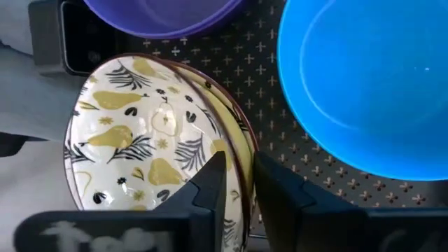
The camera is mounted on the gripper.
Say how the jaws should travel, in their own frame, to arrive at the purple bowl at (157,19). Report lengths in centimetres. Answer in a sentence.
Your fingertips get to the purple bowl at (157,19) if you move the hand 5.6 cm to the left, 6.9 cm up and 7.8 cm forward.

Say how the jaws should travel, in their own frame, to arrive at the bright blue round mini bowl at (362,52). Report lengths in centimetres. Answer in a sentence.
Your fingertips get to the bright blue round mini bowl at (362,52) if you move the hand 7.3 cm to the right, 4.9 cm up and 4.6 cm forward.

